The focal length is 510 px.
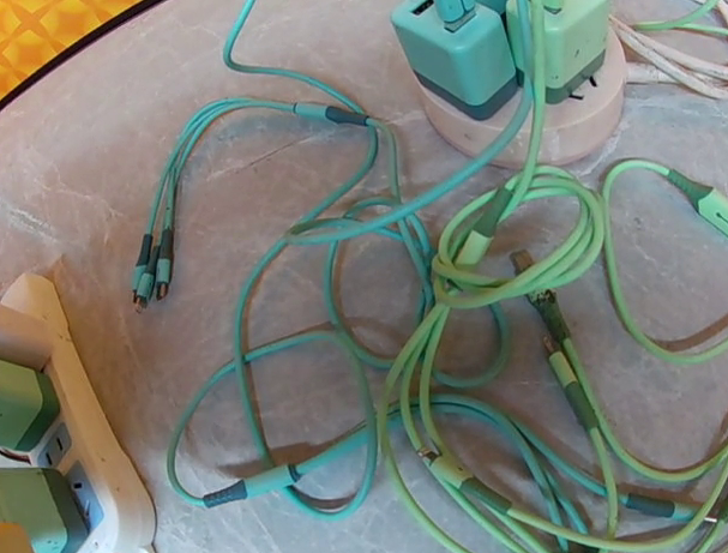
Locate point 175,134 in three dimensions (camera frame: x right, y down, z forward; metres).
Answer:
(-0.119, -0.092, 0.297)

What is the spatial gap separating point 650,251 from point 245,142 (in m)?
0.214

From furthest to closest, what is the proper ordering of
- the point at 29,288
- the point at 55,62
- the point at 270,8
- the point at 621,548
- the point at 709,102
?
the point at 55,62, the point at 270,8, the point at 29,288, the point at 709,102, the point at 621,548

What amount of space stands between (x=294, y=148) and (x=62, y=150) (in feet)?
0.769

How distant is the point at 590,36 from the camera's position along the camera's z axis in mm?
159

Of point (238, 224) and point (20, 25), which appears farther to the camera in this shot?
point (20, 25)

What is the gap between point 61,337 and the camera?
0.250 m

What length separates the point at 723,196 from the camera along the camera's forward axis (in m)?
0.165

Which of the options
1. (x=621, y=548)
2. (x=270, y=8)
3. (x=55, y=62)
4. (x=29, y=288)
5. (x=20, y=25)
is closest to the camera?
(x=621, y=548)

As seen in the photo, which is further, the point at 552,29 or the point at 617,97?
the point at 617,97

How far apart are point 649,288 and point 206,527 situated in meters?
0.216

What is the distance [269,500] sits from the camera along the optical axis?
0.195m

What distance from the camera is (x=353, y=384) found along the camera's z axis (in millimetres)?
202

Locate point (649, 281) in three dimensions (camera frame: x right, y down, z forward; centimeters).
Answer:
(11.4, 0.0, 17.8)

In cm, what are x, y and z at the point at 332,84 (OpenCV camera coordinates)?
(-1.7, -10.7, 26.6)

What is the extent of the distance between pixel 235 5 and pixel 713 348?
376mm

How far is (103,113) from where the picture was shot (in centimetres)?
34.5

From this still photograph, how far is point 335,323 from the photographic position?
0.699ft

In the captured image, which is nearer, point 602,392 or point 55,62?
point 602,392

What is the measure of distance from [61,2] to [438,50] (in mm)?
462

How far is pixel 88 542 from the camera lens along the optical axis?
0.184 meters

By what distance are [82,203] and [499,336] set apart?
28.8cm

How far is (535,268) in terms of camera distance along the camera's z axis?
0.474 feet
